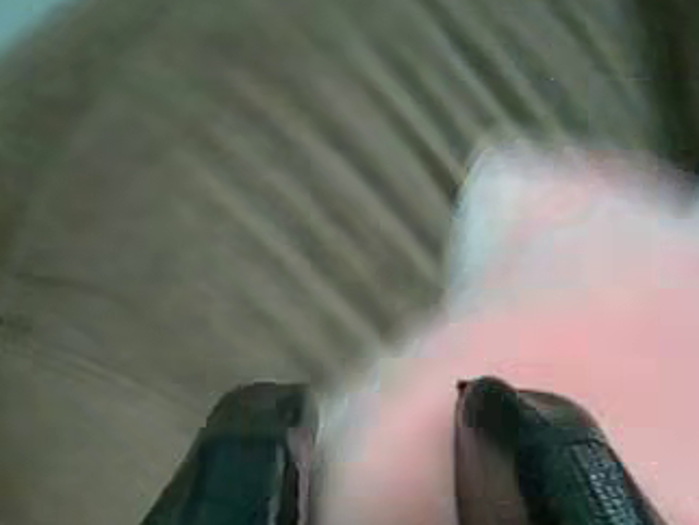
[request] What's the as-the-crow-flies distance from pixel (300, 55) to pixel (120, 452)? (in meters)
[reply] About 0.236 m, straight-line.
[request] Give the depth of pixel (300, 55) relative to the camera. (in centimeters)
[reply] Close to 47.3 cm.
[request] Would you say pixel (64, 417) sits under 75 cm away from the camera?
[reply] yes
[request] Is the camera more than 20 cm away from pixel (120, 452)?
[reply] yes
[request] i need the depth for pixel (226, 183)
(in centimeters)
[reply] It's 42.9 cm away.
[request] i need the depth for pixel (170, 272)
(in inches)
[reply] About 15.6 in from the camera.
